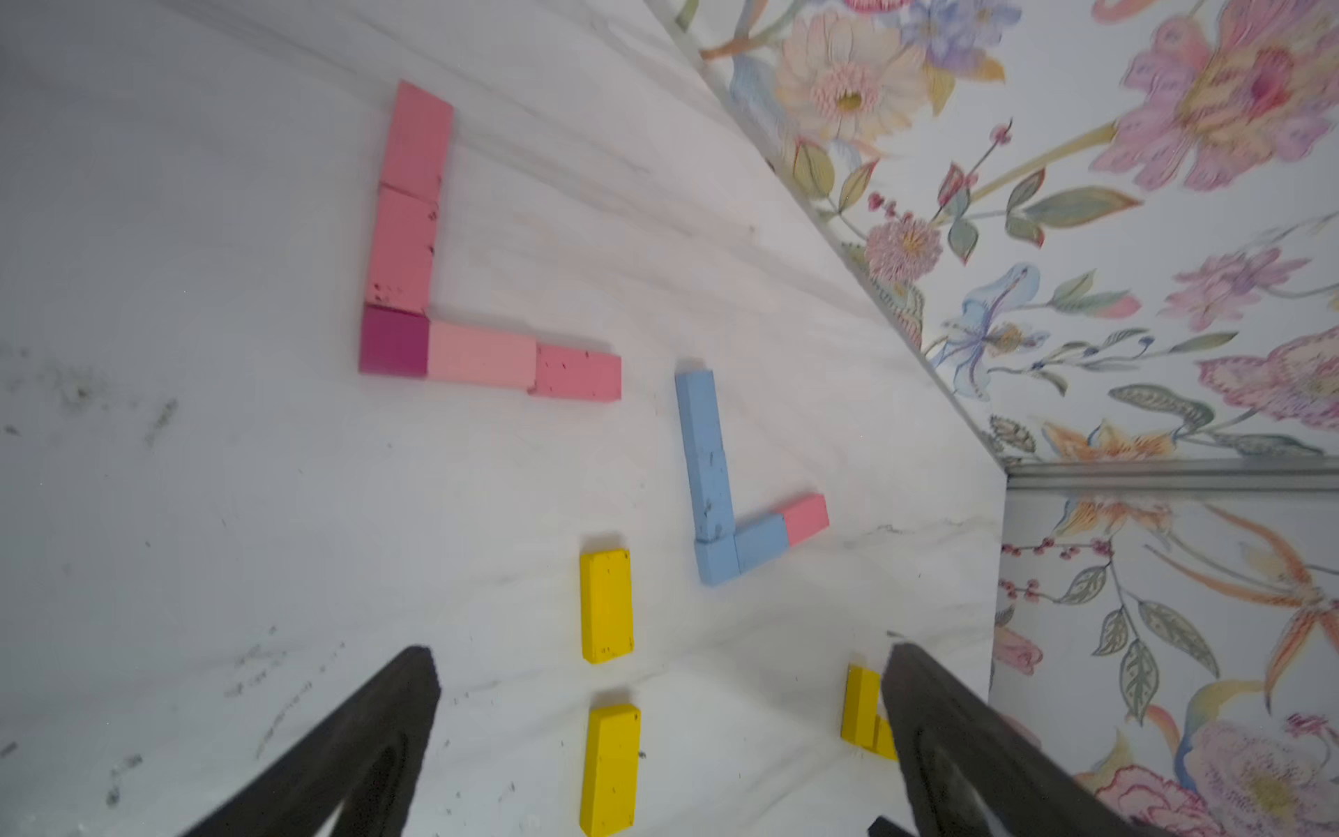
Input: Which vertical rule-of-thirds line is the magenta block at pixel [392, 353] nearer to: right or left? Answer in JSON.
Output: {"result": "left"}
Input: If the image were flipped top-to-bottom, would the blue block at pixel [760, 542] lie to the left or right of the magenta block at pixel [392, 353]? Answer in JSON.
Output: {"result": "right"}
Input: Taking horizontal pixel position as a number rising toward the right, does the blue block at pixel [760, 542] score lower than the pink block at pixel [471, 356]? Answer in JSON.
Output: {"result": "no"}
